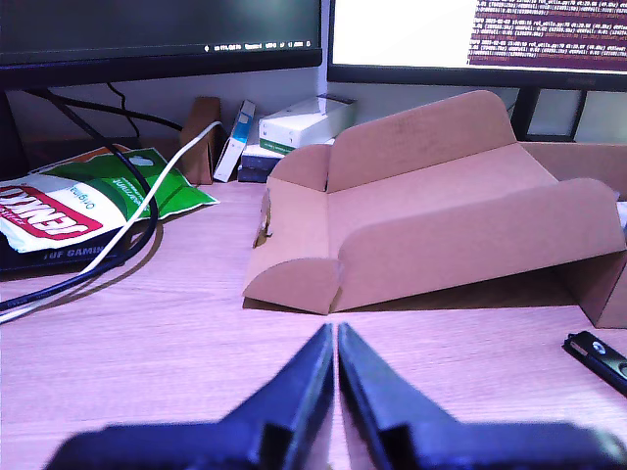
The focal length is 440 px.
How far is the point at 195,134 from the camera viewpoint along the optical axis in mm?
481

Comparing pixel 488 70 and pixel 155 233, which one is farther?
pixel 488 70

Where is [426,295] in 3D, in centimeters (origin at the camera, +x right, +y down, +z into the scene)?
(7.9, 4.0, 34.3)

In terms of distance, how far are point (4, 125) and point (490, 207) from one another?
1.454ft

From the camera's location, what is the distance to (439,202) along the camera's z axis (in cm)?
39.5

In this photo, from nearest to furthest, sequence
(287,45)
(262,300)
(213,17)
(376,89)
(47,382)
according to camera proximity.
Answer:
(47,382)
(262,300)
(213,17)
(287,45)
(376,89)

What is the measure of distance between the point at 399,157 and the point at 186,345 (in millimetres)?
284

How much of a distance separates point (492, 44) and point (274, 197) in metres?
0.28

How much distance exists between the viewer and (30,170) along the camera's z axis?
1.556 ft

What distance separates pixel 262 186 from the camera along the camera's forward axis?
0.50m

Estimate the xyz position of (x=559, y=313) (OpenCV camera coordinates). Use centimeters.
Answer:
(17.5, 5.2, 33.1)

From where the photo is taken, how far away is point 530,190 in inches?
10.78

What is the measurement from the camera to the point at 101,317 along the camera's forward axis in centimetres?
31.1

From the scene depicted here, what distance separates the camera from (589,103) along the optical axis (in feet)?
2.05

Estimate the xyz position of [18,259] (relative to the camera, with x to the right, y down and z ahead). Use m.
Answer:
(-0.230, 0.012, 0.334)

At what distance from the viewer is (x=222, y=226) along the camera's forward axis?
42.1 centimetres

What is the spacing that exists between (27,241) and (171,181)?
14.8cm

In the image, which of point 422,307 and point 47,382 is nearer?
point 47,382

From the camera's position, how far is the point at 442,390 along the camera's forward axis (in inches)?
10.57

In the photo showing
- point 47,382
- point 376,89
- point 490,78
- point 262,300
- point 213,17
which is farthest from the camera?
point 376,89

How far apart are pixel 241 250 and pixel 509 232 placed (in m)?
0.22

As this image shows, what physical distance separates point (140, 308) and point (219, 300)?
5.5 centimetres

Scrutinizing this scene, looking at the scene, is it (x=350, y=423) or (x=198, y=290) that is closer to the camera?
(x=350, y=423)
